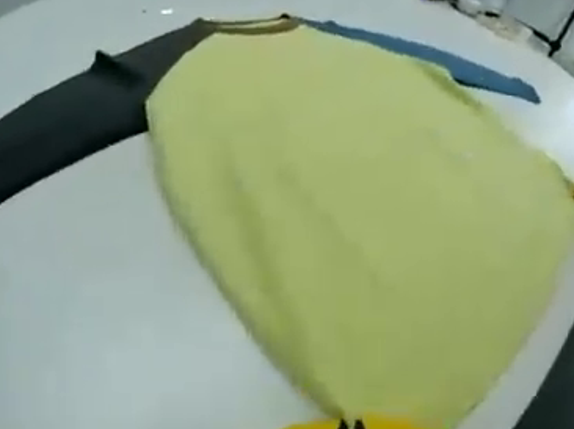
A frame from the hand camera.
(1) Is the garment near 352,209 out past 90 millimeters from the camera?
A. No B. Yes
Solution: B
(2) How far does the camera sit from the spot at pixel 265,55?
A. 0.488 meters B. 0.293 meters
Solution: B
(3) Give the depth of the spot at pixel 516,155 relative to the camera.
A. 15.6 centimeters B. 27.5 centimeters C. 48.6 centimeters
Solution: B
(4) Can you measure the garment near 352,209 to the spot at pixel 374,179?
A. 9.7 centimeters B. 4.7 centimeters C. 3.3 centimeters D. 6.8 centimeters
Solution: C
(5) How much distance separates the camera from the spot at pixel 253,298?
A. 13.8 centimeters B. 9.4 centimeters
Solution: A
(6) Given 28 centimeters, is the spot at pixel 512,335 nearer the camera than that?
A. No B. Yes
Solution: B
